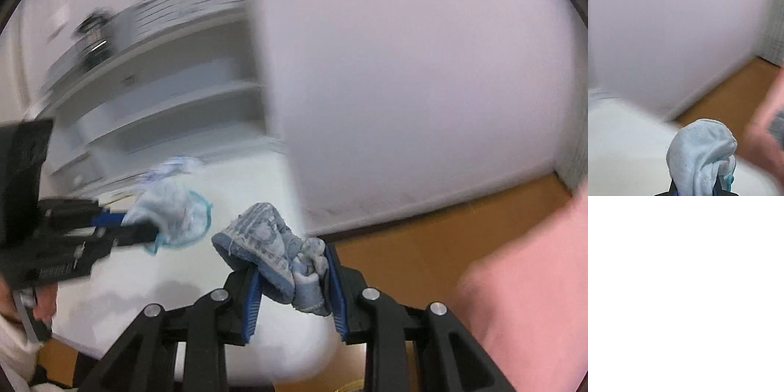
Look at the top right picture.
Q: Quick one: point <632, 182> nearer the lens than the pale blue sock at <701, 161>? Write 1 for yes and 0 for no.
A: 0
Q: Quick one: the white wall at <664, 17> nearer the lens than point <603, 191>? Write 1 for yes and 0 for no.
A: 0
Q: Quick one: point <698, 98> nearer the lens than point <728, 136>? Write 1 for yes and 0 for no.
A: 0
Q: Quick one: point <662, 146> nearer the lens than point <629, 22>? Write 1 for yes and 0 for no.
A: 1
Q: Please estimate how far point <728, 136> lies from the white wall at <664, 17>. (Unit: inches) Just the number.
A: 28.9
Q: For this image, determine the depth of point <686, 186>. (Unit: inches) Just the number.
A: 3.7
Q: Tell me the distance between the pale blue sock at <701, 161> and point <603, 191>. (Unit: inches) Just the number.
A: 6.1
